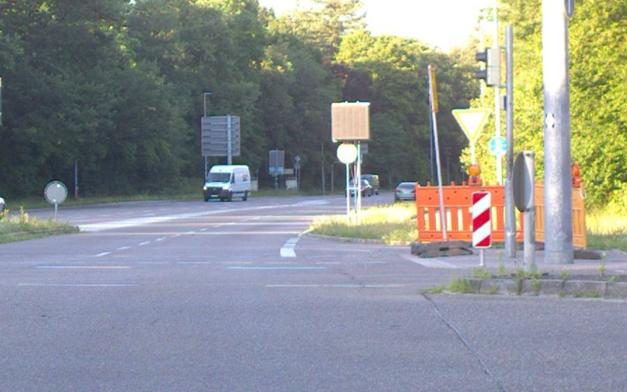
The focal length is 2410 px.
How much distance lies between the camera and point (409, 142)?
2870 inches

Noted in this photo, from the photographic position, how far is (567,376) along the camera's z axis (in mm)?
15684

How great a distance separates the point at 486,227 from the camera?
109ft

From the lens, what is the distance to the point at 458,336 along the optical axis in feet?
60.3

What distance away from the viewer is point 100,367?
53.9ft
